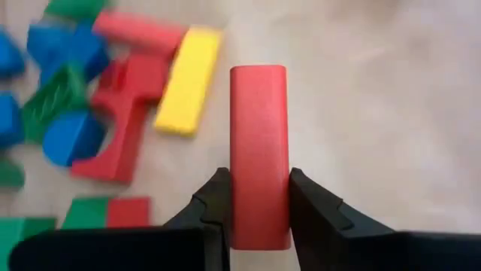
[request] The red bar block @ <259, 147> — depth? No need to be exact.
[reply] Approx. 4 in.
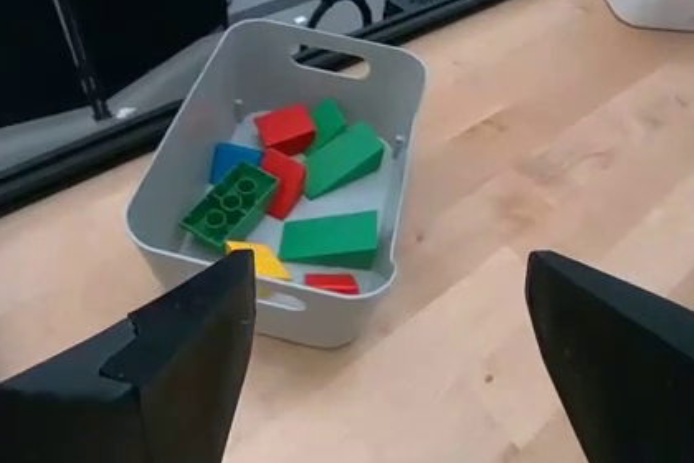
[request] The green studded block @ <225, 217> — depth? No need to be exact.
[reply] Approx. 13 in.
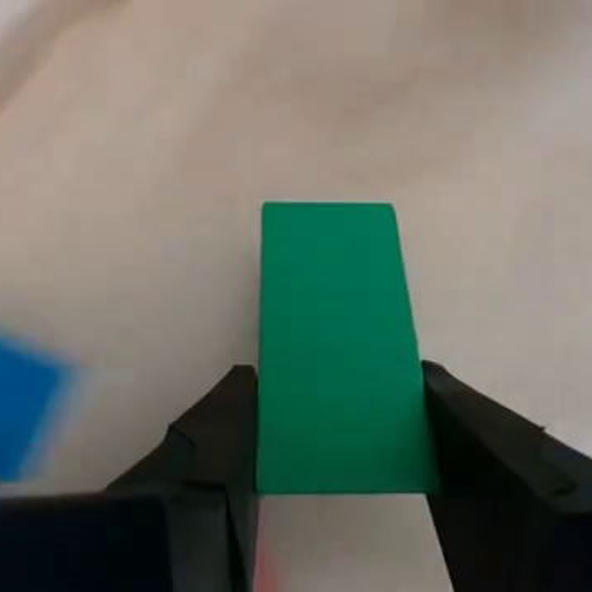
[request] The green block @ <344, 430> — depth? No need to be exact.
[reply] Approx. 3 in.
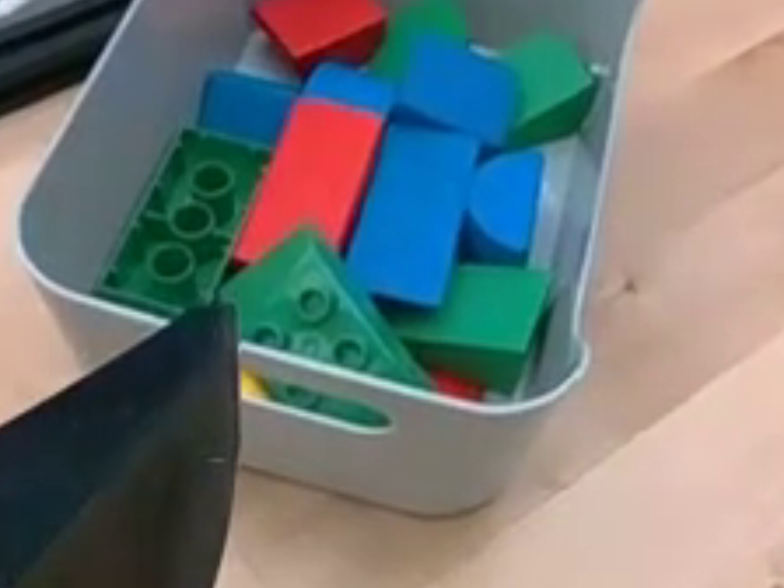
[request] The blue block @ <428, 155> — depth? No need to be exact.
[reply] Approx. 14 in.
